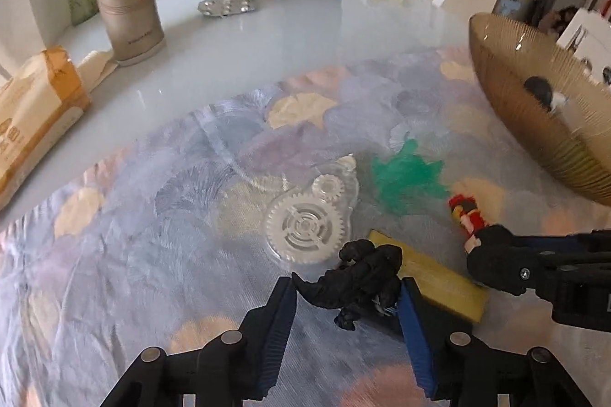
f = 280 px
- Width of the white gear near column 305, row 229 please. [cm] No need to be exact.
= 4
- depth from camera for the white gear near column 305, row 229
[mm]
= 145
